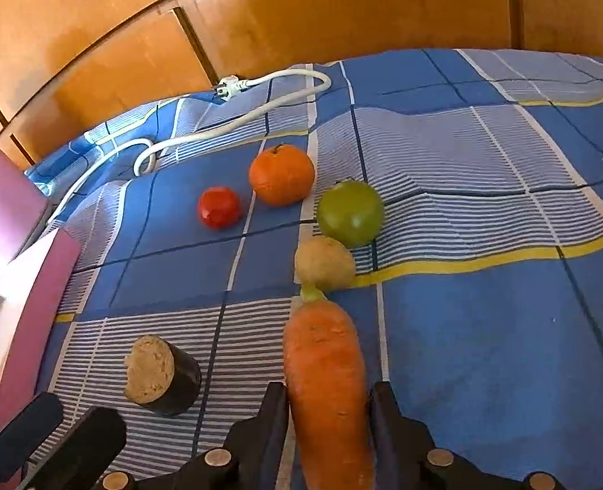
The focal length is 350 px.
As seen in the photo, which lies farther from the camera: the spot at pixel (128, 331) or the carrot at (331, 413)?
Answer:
The spot at pixel (128, 331).
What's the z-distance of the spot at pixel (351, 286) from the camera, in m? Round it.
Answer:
0.15 meters.
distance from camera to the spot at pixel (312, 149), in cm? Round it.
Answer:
25 centimeters.
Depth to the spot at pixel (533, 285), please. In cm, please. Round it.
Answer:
12 centimeters.
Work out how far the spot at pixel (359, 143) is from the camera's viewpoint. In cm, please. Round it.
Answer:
22 centimeters.
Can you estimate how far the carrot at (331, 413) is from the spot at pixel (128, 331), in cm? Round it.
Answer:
14 centimeters.
